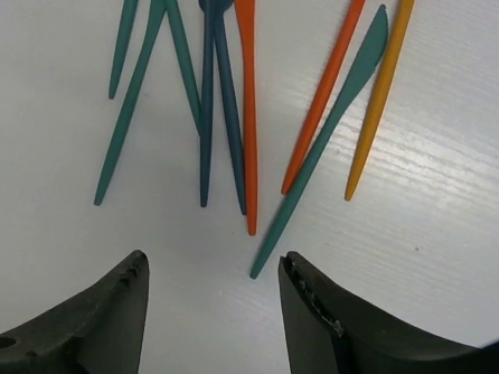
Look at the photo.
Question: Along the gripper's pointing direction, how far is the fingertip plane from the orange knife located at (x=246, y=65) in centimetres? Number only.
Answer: 16.2

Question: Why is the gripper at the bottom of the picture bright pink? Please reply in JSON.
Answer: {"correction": "The gripper is not pink; its fingers are black."}

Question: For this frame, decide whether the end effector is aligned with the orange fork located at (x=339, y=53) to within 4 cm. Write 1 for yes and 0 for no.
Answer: 0

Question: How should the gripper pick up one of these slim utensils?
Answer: Pinch gently across the handle.

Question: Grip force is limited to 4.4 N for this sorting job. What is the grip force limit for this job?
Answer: The grip force limit is 4.4 N.

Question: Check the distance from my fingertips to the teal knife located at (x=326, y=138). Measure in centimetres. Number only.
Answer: 15.5

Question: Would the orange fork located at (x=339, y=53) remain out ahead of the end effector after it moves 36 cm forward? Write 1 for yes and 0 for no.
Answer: 0

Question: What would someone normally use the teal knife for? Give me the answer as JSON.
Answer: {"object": "teal knife", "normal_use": "cutting or spreading food"}

